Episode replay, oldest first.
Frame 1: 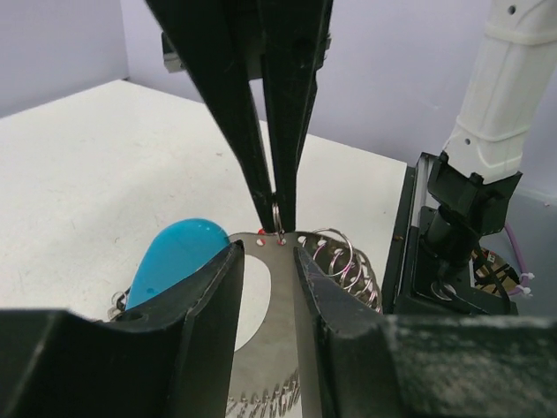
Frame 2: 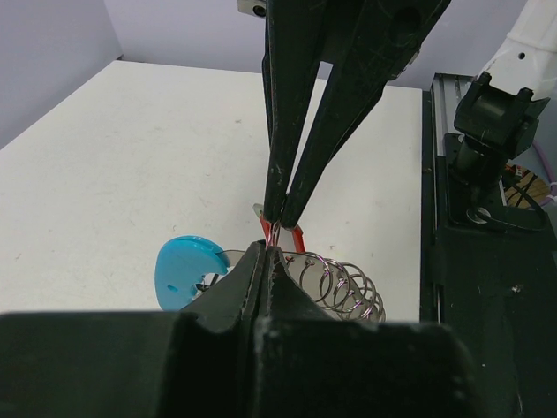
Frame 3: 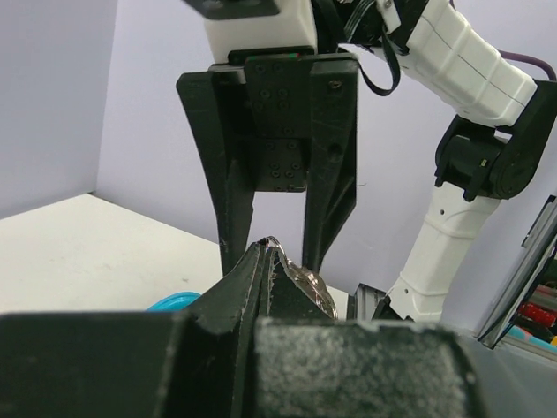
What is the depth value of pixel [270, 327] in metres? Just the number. 0.033
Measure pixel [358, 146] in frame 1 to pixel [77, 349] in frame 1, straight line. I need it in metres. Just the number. 0.766
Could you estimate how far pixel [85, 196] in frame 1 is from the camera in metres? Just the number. 0.478
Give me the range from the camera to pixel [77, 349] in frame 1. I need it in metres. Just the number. 0.035
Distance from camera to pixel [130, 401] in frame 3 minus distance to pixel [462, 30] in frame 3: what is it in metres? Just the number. -0.277
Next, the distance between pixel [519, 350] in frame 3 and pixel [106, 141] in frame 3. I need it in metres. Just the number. 1.101
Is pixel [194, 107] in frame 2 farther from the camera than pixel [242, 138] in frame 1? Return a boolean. true
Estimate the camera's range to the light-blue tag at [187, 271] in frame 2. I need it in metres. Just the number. 0.189
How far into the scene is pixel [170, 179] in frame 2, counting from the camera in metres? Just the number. 0.531
